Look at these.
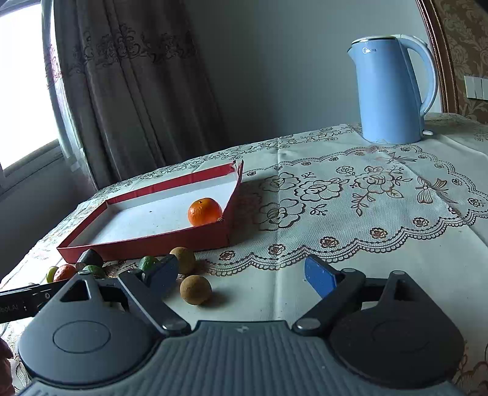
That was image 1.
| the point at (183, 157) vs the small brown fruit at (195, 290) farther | The point at (183, 157) |
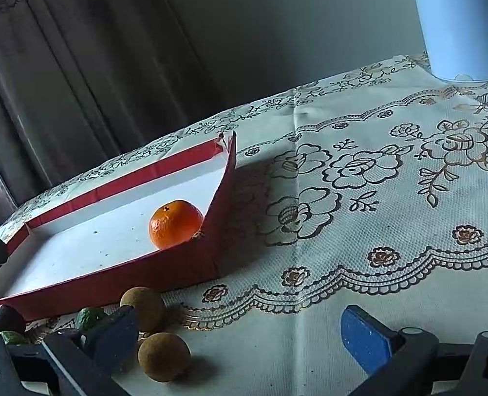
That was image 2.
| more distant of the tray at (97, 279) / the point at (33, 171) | The point at (33, 171) |
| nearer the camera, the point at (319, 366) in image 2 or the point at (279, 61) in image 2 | The point at (319, 366) in image 2 |
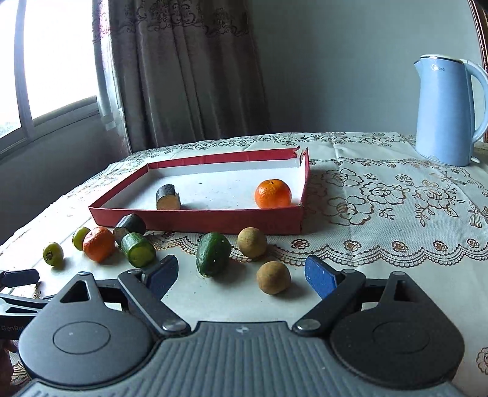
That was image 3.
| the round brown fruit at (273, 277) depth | 16 cm |
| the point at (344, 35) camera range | 81 cm |
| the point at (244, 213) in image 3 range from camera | 23 cm |
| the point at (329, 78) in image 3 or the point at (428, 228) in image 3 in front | The point at (428, 228) in image 3 |
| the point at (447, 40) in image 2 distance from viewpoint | 38 cm |
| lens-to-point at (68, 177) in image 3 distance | 78 cm |
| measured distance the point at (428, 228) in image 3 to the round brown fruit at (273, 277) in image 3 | 20 cm |
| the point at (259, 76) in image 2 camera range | 126 cm |
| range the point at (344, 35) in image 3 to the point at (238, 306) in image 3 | 121 cm |
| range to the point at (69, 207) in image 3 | 42 cm |
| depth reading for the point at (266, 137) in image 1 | 127 cm |
